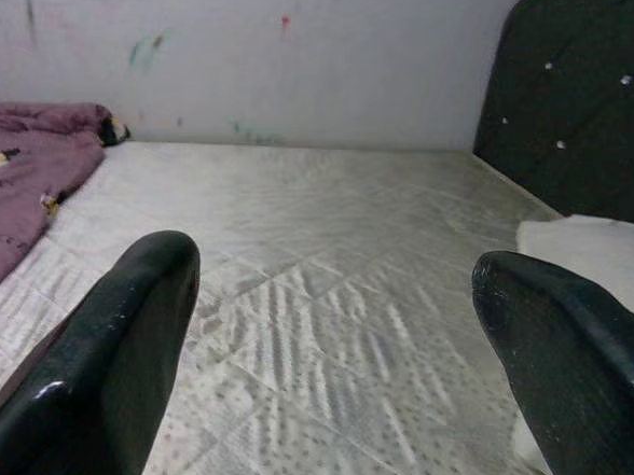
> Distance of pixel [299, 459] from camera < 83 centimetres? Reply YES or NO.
YES.
